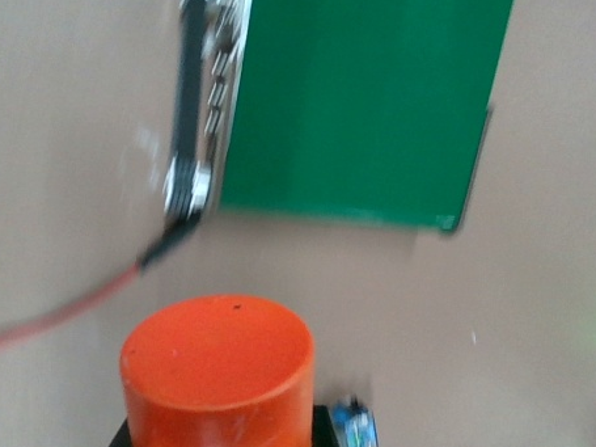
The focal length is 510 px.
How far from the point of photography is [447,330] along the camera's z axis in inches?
16.64

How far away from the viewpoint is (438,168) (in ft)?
0.982

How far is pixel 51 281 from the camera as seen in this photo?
0.304 m

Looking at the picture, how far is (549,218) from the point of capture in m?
0.432

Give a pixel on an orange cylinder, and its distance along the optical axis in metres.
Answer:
(219, 413), 0.103 metres

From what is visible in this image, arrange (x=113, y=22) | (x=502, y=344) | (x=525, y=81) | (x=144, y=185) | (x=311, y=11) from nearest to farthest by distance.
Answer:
(x=311, y=11), (x=113, y=22), (x=144, y=185), (x=525, y=81), (x=502, y=344)

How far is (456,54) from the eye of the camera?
285mm

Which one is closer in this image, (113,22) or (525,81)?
(113,22)

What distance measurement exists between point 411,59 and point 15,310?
0.903 ft

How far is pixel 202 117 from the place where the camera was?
259 mm

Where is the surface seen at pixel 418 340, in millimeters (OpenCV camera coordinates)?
(97, 95, 415)

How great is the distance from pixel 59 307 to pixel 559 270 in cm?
40.1

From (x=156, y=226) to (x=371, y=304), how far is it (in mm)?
174

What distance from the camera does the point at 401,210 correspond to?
0.987 feet

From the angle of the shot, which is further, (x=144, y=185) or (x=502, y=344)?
(x=502, y=344)

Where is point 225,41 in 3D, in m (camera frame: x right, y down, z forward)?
(-0.037, -0.092, 0.257)

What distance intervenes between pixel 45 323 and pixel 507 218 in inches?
13.81

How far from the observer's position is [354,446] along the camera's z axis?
382 mm
